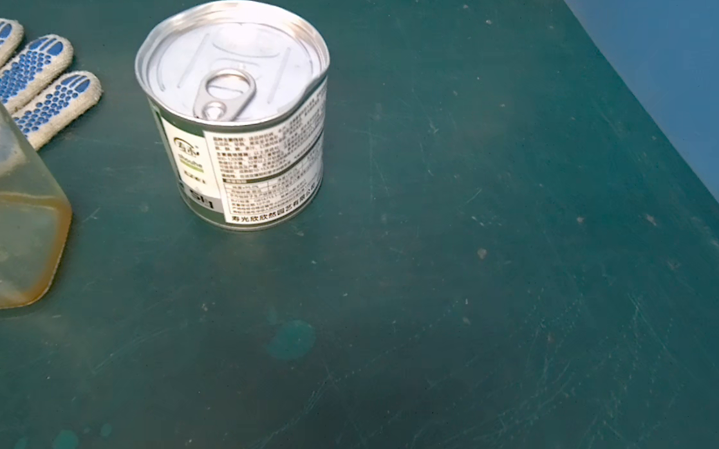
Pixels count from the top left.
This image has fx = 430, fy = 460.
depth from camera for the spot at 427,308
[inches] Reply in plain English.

Relative to the camera, the spot at 427,308 sits at a depth of 7.8in.

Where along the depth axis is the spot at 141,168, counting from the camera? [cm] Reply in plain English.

In camera coordinates, the spot at 141,168 has a depth of 22.3cm.

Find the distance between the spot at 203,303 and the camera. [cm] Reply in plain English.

The distance from the camera to the spot at 203,303 is 18.6cm.

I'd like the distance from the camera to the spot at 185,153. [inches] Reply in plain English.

The range from the camera to the spot at 185,153 is 6.9in.

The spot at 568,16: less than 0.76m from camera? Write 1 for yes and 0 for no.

1

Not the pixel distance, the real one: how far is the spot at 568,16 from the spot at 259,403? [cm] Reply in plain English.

The direct distance between the spot at 568,16 and the spot at 259,403 works out to 36.9cm.

